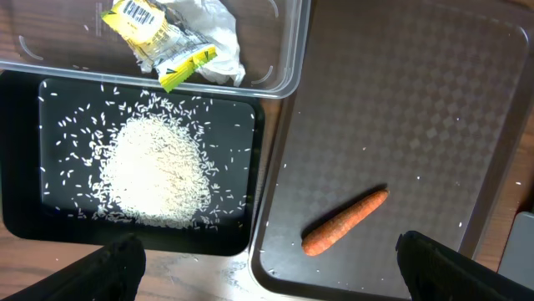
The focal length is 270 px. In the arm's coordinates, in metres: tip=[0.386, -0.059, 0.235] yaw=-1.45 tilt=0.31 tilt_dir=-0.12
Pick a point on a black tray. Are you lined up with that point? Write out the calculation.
Black tray: at (34, 220)
Spot straight below the gripper: (253, 148)
Offset right in the image ≈ -0.260 m
Offset up in the image ≈ -0.085 m
Image right, in the arm's axes = (cos(yaw), sin(yaw)) = (cos(-1.45), sin(-1.45)) = (0.121, -0.993)
Image up, in the arm's axes = (-sin(yaw), cos(yaw)) = (0.993, 0.121)
Move = offset right × image right + offset up × image up = -0.260 × (0.121, -0.993) + (-0.085) × (0.993, 0.121) = (-0.116, 0.248) m
Goal = tip + move = (0.386, -0.059) + (-0.116, 0.248) = (0.270, 0.189) m
Distance to move = √((-0.116)² + 0.248²) = 0.274 m
Lined up (within 0.02 m)? 0.274 ≥ 0.02, so no
